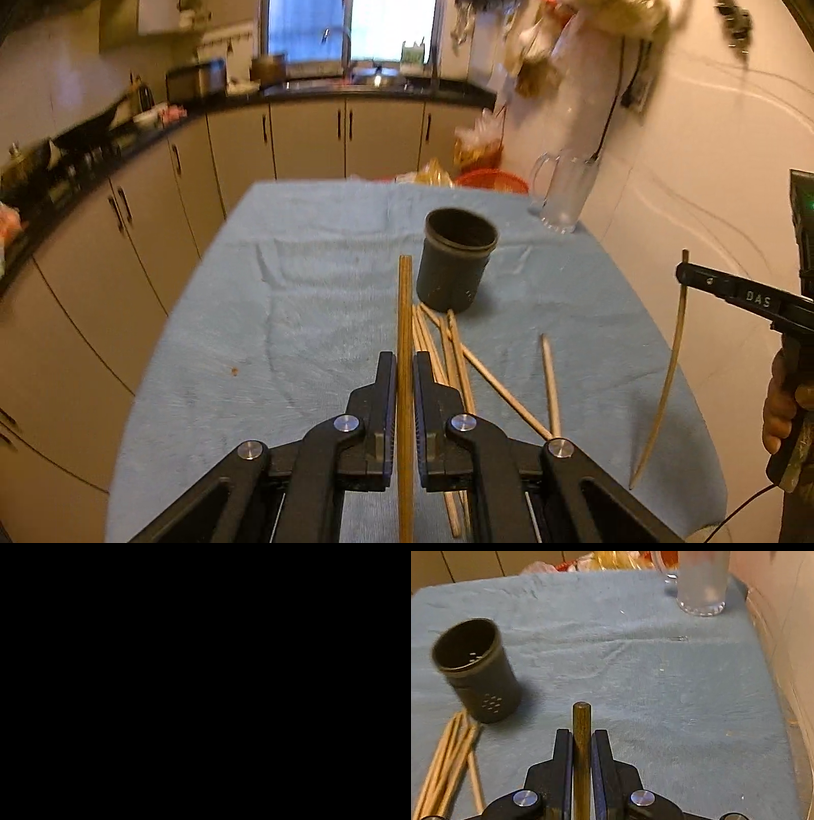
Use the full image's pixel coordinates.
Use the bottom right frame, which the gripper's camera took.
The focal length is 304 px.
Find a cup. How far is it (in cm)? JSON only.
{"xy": [476, 677], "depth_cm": 29.7}
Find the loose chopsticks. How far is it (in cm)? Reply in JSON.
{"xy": [449, 765], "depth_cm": 30.4}
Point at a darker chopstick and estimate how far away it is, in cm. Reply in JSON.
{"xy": [581, 729], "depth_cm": 11.6}
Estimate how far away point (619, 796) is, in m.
0.081
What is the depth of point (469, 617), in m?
0.530
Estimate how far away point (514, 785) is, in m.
0.288
